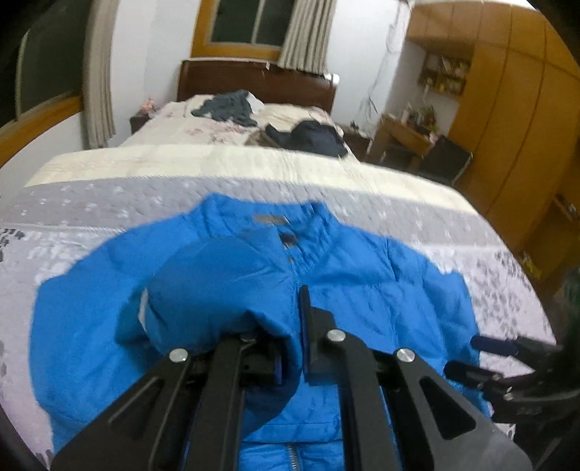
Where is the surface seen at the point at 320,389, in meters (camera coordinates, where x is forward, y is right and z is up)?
(0.155, 0.026, -0.128)

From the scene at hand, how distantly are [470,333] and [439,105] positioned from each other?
9.796 ft

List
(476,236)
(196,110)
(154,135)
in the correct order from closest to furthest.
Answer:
1. (476,236)
2. (154,135)
3. (196,110)

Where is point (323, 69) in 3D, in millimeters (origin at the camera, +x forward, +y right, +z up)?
(1983, 366, 1840)

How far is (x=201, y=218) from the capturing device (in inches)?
10.32

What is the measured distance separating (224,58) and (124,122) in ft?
4.221

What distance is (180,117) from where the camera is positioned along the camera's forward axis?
1.622 metres

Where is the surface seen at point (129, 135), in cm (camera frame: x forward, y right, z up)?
(184.8, -179.2, 112.5)

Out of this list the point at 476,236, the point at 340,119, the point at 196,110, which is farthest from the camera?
the point at 340,119

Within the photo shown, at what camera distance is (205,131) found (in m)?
1.455

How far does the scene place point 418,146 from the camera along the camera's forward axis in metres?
1.845

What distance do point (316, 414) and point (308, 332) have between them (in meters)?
0.122

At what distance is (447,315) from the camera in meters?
0.204

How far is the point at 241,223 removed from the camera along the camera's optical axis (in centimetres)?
28.5

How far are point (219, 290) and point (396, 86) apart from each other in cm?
317.7

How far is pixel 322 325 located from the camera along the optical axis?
0.084 m

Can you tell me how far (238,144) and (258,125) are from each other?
0.467 meters

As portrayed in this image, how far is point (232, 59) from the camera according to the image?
184.3 centimetres

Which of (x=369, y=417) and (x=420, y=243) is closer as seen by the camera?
(x=369, y=417)

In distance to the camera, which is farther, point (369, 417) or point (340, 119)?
point (340, 119)

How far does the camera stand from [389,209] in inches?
16.31

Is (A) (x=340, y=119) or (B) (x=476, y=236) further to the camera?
(A) (x=340, y=119)

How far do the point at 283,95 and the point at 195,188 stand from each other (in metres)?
2.331
